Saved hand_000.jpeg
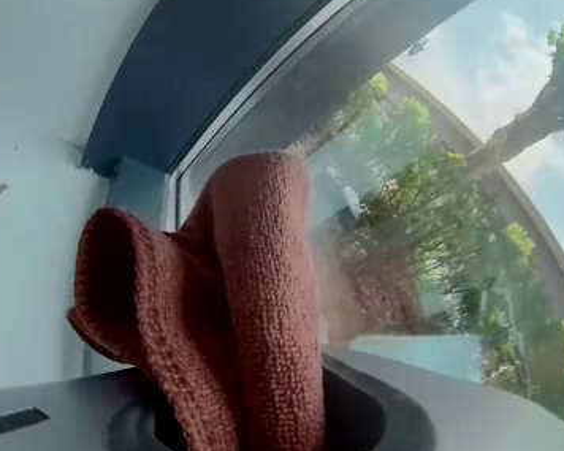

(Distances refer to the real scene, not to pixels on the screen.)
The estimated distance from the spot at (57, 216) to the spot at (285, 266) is 12.1 inches.
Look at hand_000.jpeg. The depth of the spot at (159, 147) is 11.1 inches.
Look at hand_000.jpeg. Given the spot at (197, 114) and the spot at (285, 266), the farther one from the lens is the spot at (197, 114).
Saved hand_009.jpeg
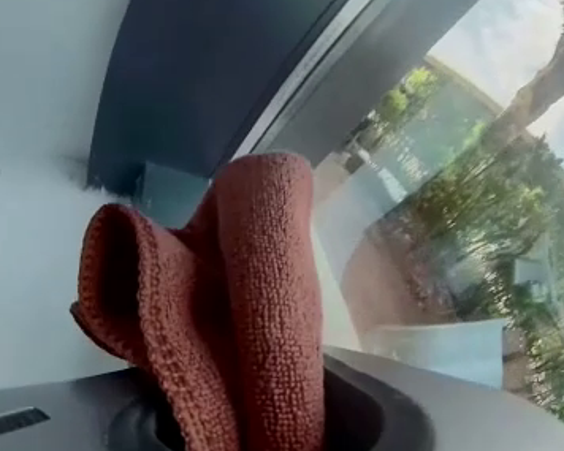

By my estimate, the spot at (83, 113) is 6.4 inches from the camera.
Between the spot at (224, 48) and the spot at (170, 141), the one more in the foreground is the spot at (224, 48).
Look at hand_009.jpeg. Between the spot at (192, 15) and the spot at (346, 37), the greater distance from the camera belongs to the spot at (346, 37).
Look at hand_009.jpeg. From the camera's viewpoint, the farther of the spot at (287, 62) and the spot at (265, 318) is the spot at (287, 62).
